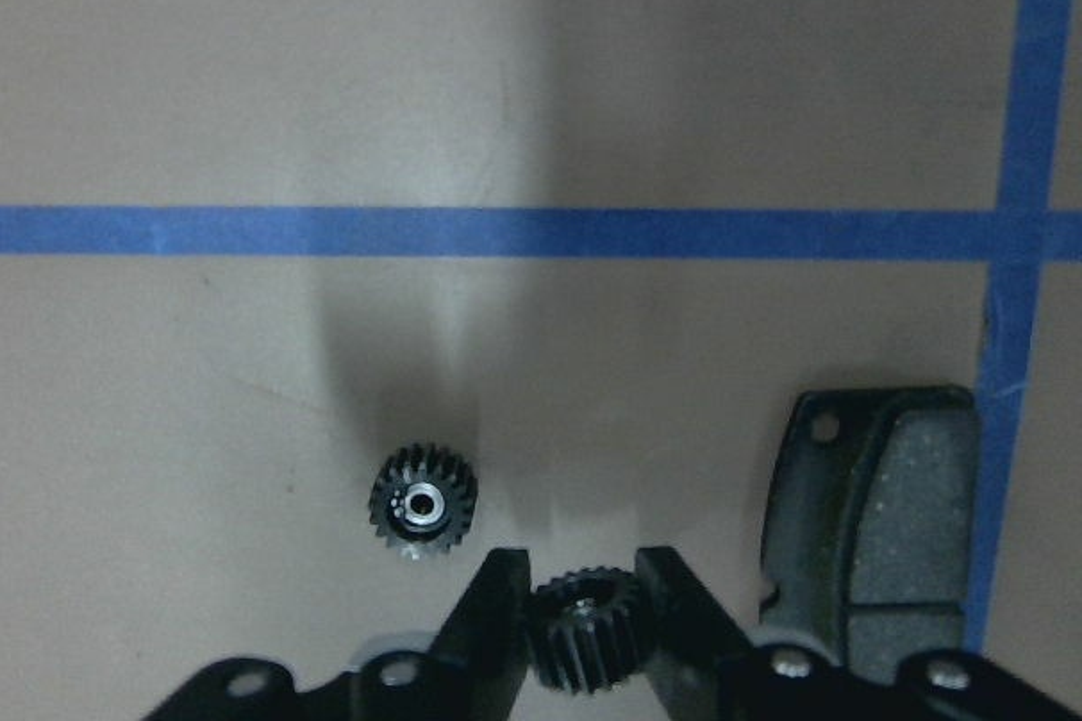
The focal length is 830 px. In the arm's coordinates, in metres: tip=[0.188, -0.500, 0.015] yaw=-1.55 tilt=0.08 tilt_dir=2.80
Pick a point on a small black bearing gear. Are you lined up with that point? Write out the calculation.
Small black bearing gear: at (425, 493)
Where the gripper would land: (579, 592)
Offset right in the picture ≈ -0.031 m
Offset up in the picture ≈ 0.015 m
Picture right, in the arm's axes = (cos(yaw), sin(yaw)) = (cos(-1.55), sin(-1.55)) = (0.021, -1.000)
Picture up, in the arm's axes = (-sin(yaw), cos(yaw)) = (1.000, 0.021)
Move = offset right · picture right + offset up · picture up = -0.031 · (0.021, -1.000) + 0.015 · (1.000, 0.021) = (0.014, 0.031) m
Target = tip + move = (0.188, -0.500) + (0.014, 0.031) = (0.202, -0.469) m
Length of the move = √(0.014² + 0.031²) = 0.034 m
Lined up (within 0.02 m)? 0.034 ≥ 0.02, so no
